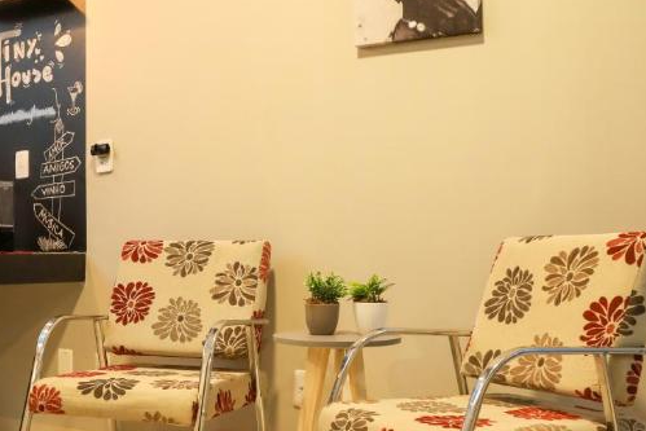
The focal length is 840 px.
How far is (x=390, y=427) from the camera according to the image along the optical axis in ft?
5.58

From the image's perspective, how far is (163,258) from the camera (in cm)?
281

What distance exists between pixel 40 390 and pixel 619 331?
1.47m

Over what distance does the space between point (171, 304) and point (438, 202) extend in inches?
36.2

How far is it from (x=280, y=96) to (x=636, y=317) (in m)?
1.41

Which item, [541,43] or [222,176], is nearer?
[541,43]

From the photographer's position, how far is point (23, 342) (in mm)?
3427

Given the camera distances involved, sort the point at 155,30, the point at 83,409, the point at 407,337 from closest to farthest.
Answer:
the point at 83,409 → the point at 407,337 → the point at 155,30

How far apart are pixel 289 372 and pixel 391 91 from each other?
96cm

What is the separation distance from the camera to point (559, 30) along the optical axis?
2385 millimetres

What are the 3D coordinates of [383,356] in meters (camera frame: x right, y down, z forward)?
(0.19, 0.44, 2.59)

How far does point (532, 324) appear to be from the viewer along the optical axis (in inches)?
81.1

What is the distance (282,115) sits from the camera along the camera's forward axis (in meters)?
2.81

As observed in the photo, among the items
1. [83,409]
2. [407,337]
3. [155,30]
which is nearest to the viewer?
[83,409]

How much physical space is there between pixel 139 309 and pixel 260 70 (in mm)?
901

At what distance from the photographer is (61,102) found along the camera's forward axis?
3.35 meters

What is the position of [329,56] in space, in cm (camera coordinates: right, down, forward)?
(2, -51, 273)

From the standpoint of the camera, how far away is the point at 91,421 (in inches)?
125

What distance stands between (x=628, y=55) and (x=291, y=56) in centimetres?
105

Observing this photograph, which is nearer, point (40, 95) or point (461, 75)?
point (461, 75)

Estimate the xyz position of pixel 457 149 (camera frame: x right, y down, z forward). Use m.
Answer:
(0.39, -0.19, 2.51)

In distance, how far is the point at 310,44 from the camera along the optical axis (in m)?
2.77
